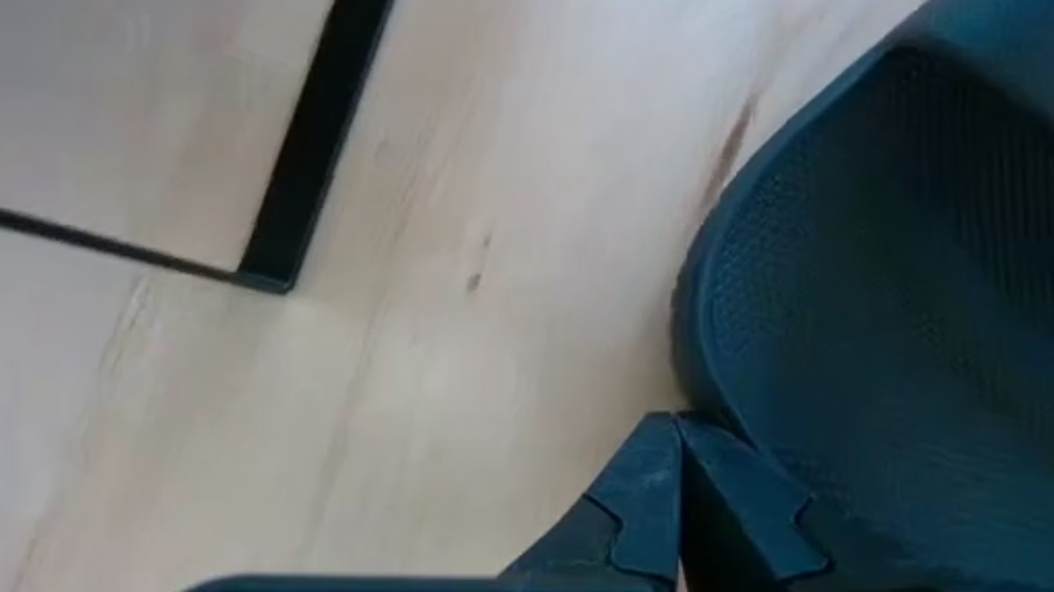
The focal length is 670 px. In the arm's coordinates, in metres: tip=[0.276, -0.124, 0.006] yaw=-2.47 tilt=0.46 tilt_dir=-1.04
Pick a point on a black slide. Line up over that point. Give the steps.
Black slide: at (1001, 296)
Going straight down, the gripper lands at: (644, 433)
Gap right in the image ≈ 0.061 m
Gap up in the image ≈ 0.024 m
Image right, in the arm's axes = (cos(yaw), sin(yaw)) = (cos(-2.47), sin(-2.47)) = (-0.783, -0.622)
Image up, in the arm's axes = (-sin(yaw), cos(yaw)) = (0.622, -0.783)
Move = gap right × image right + gap up × image up = 0.061 × (-0.783, -0.622) + 0.024 × (0.622, -0.783) = (-0.033, -0.057) m
New position = tip + move = (0.276, -0.124) + (-0.033, -0.057) = (0.243, -0.181) m
Distance to move = √((-0.033)² + (-0.057)²) = 0.066 m
Already lined up (within 0.02 m)? 0.066 ≥ 0.02, so no
